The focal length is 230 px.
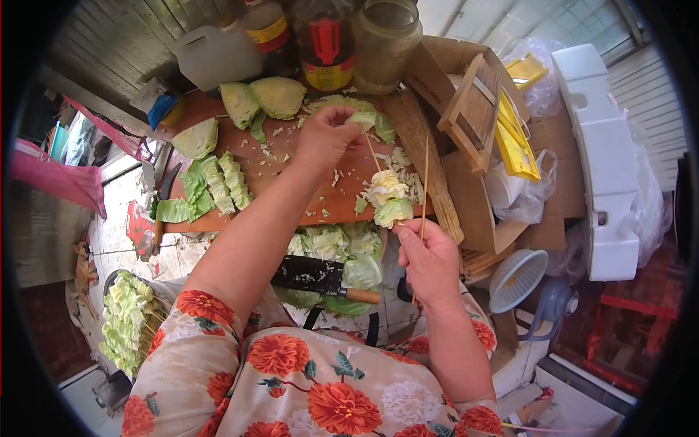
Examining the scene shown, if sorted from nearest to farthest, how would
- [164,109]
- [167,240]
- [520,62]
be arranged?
[164,109]
[520,62]
[167,240]

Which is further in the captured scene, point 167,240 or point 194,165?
point 167,240

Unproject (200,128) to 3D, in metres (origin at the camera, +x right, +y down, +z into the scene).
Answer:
(-0.338, -0.182, 0.393)

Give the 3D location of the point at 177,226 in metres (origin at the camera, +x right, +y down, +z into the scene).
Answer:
(-0.457, 0.044, 0.453)

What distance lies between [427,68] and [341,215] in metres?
0.35

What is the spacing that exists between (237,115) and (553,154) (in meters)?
0.81

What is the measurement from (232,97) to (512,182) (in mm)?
681

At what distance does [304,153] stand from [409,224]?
0.17 m

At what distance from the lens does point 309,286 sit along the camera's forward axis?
512 mm

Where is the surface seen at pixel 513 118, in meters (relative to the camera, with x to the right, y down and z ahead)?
(0.404, -0.229, 0.421)

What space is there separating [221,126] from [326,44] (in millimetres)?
322

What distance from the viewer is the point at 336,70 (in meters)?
0.36

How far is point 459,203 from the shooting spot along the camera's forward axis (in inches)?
18.29

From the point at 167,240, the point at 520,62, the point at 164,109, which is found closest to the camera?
the point at 164,109

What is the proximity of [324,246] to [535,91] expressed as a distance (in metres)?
0.75

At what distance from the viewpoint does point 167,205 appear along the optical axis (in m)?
0.44

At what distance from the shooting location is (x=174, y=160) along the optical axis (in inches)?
17.78

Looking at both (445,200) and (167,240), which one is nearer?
(445,200)

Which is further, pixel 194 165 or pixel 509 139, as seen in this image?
pixel 194 165

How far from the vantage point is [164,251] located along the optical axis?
0.70 meters

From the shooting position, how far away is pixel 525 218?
0.43 m

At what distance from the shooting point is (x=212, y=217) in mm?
463

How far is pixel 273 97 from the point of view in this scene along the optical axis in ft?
1.33
